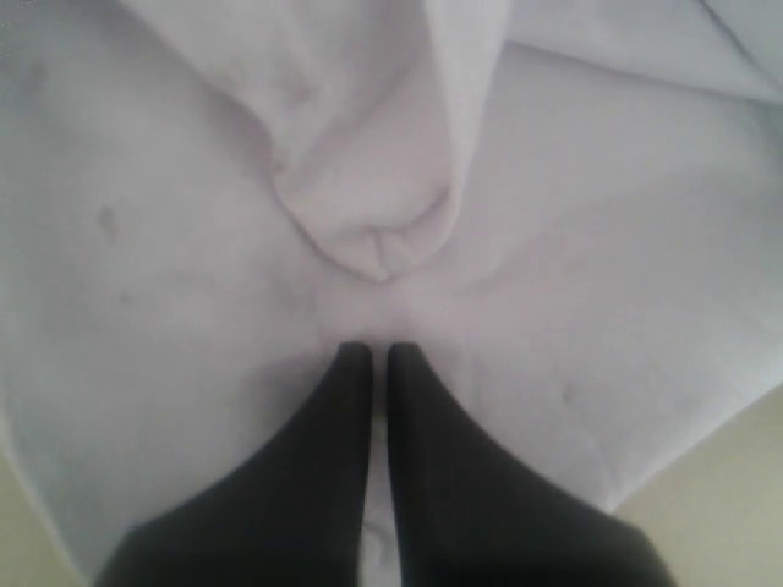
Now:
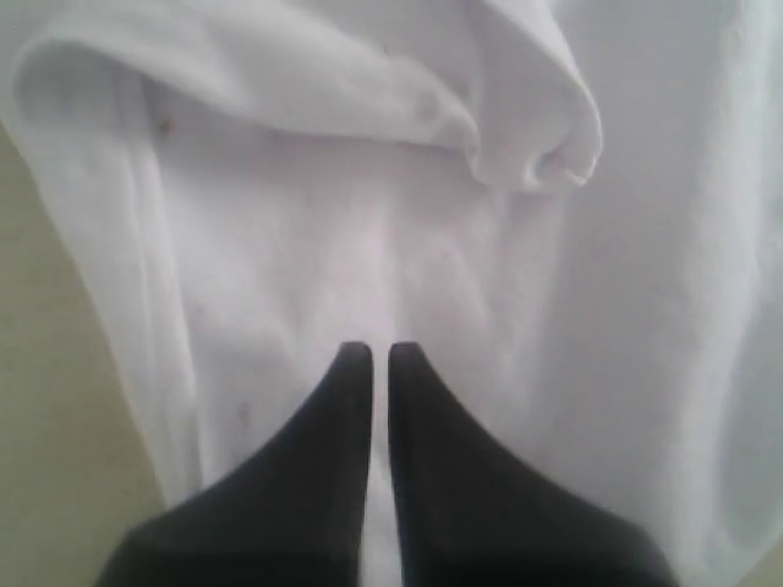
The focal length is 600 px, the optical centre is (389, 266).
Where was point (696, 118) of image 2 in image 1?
out of view
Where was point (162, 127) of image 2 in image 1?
out of view
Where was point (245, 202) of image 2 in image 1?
out of view
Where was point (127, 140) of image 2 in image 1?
out of view
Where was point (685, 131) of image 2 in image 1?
out of view
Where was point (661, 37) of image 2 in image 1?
out of view
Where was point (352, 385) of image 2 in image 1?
on the gripper
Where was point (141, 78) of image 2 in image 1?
out of view
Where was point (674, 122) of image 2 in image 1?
out of view
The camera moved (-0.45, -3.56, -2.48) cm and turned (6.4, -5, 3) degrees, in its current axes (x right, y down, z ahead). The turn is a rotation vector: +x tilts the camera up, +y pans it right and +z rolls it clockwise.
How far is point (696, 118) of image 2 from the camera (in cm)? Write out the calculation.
In image 1: out of view, so can't triangulate
Depth ≈ 15.9 cm
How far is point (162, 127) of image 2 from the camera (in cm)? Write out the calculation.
In image 1: out of view, so can't triangulate
Depth ≈ 13.0 cm
